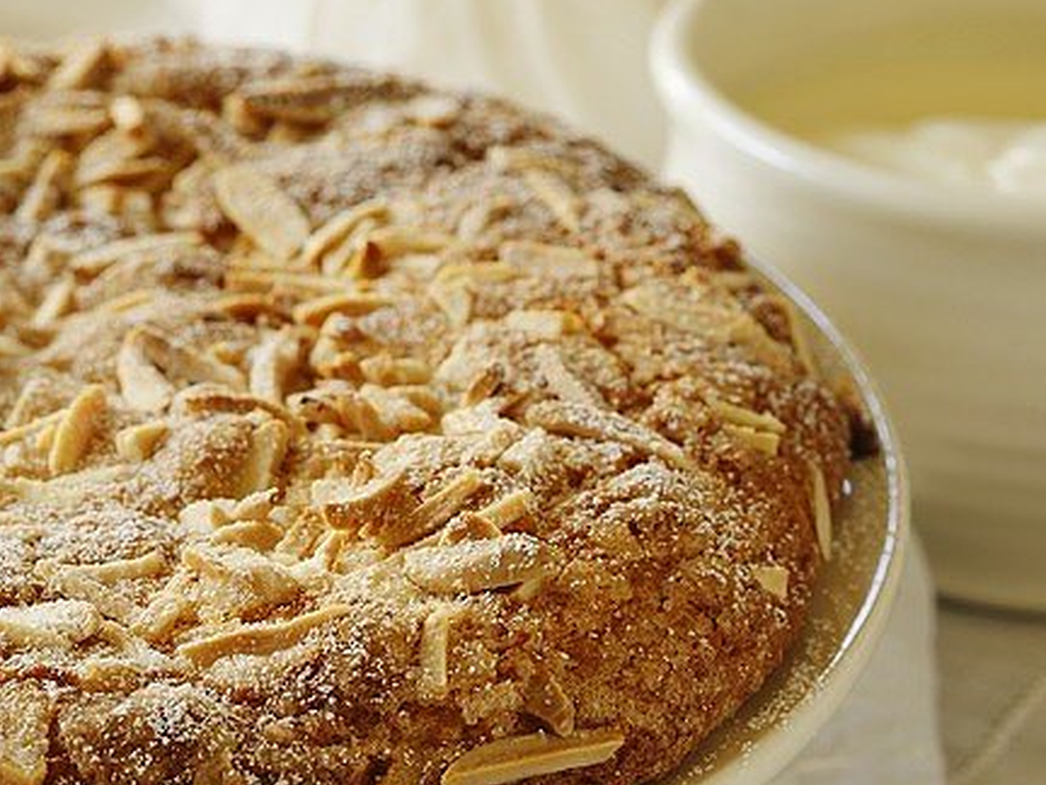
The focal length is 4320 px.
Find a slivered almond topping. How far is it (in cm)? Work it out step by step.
Pixel: (529, 759)
Opposite edges: (441, 776), (625, 742)
Size in pixels = sqrt((625 - 441)^2 + (776 - 742)^2) = 187 px
True size ≈ 2.2 cm
Depth = focal length * true size / size in pixels = 4320 * 2.2 / 187 = 50.8 cm
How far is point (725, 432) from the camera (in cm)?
53.7
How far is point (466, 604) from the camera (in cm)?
50.7
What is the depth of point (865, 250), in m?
0.61
